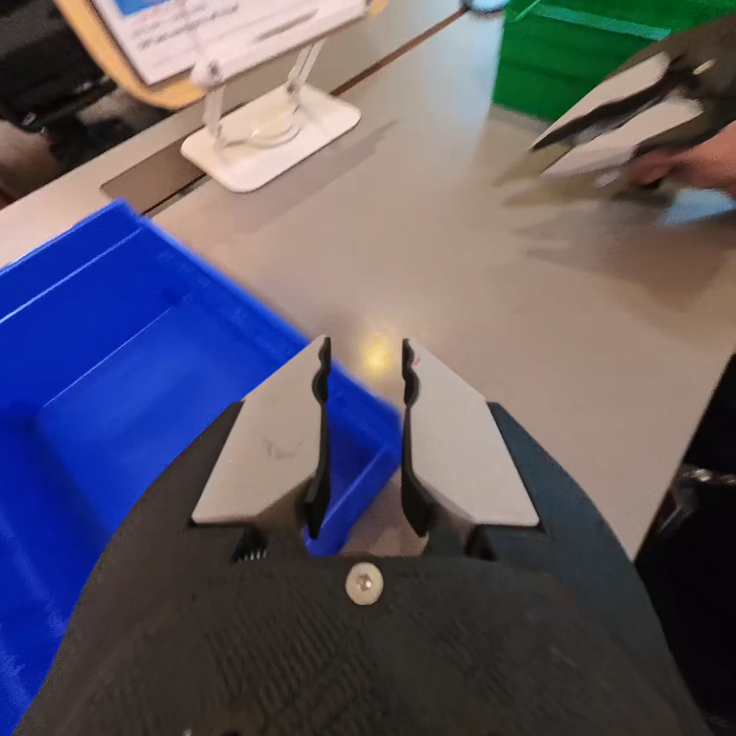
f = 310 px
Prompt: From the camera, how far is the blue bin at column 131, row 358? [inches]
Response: 11.7 in from the camera.

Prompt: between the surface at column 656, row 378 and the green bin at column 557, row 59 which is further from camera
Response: I think the green bin at column 557, row 59.

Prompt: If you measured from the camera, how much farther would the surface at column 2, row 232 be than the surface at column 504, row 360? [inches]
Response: 4.3 in.

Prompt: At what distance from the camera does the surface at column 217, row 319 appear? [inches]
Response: I'd say 12.1 in.

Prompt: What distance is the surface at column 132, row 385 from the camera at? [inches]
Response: 11.3 in or so.

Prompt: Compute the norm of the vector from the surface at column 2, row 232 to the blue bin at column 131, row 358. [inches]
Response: roughly 11.8 in

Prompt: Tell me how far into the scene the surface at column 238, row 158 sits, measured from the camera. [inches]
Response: Approximately 16.7 in.

